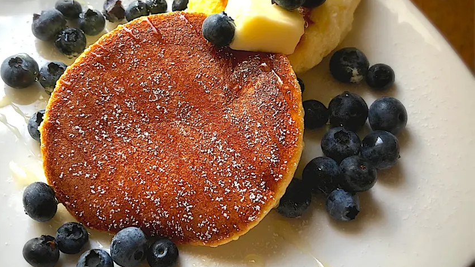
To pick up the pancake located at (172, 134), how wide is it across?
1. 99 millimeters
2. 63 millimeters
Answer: 1
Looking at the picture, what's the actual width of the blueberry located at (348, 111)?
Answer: 16 millimeters
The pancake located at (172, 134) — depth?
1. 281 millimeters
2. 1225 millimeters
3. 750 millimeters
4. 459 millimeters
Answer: 1
